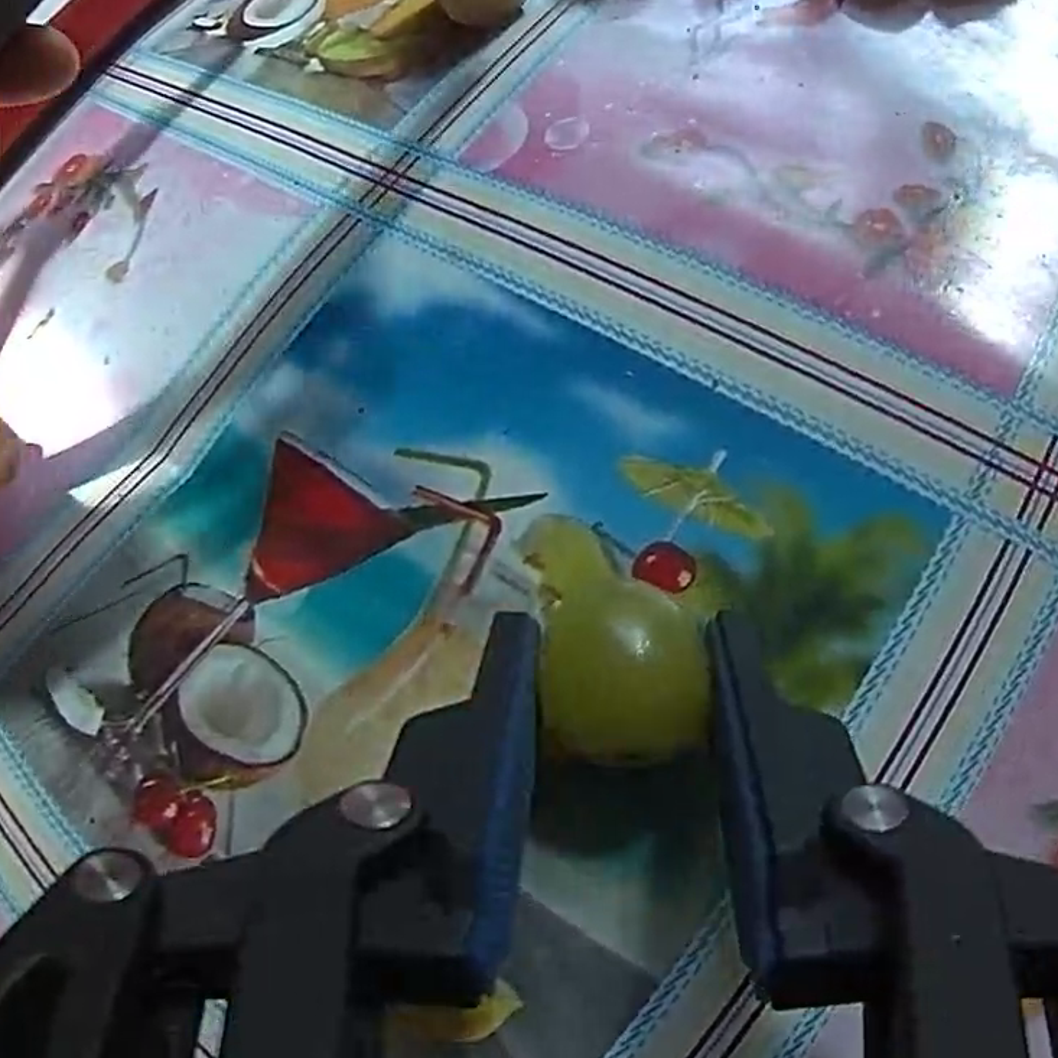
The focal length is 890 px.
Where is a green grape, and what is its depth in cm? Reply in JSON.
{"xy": [622, 657], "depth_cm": 10.9}
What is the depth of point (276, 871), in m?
0.07
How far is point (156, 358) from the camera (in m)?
0.18
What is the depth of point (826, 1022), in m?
0.10
